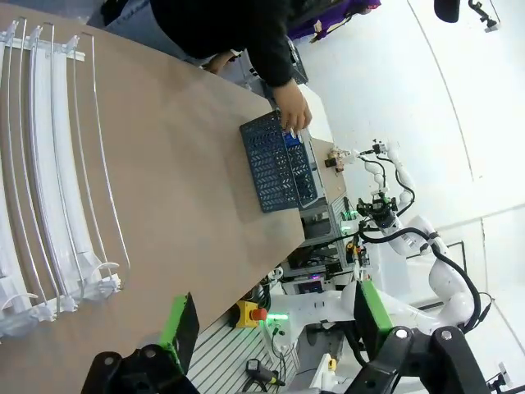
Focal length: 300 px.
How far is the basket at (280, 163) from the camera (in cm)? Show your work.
Physical span: about 26.6 cm
Edges: (266, 115), (291, 207)
Span in pixels = sqrt((291 - 266)^2 + (207 - 115)^2) = 95 px
Distance from the camera = focal length * physical span / span in pixels = 300 * 26.6 / 95 = 84.0 cm
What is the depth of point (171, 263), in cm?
50.2
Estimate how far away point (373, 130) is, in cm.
348.9
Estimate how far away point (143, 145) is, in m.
0.499
